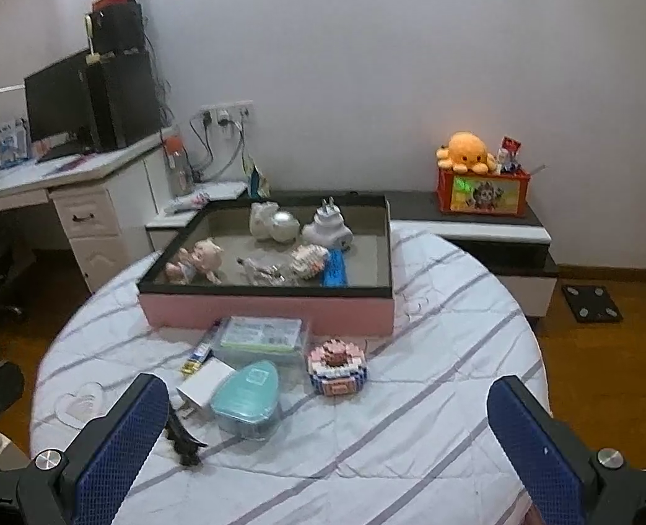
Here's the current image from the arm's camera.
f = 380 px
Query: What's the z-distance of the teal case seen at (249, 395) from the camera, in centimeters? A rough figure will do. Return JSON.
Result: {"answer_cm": 29}
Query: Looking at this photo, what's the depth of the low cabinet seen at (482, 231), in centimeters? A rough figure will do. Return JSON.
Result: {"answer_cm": 119}
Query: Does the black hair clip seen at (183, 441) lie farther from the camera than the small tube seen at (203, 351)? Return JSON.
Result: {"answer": false}
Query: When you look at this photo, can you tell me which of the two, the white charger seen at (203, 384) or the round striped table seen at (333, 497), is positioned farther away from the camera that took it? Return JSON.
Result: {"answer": "white charger"}
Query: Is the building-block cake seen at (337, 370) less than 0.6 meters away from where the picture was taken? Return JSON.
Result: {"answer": true}
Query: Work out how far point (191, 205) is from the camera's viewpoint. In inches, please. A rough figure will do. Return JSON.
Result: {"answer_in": 54}
